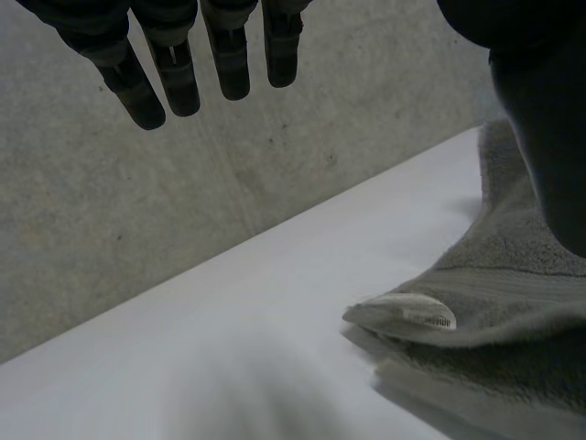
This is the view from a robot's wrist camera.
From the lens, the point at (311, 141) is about 71.2 centimetres away.
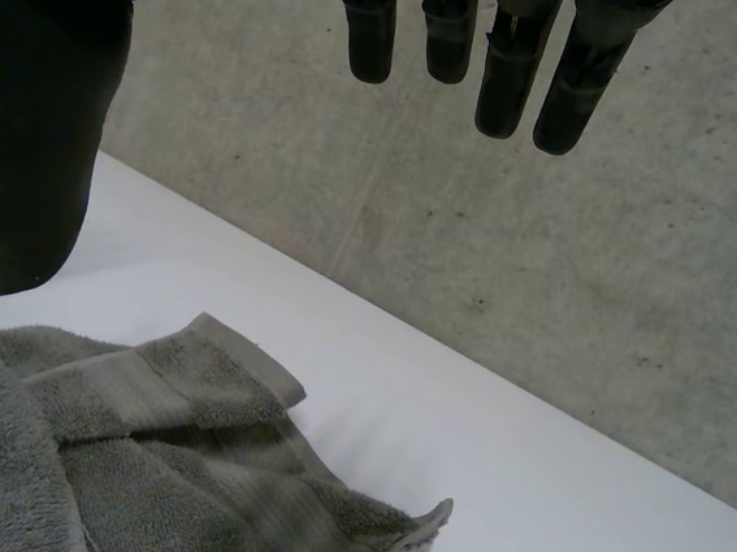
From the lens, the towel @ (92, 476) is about 26.7 centimetres away.
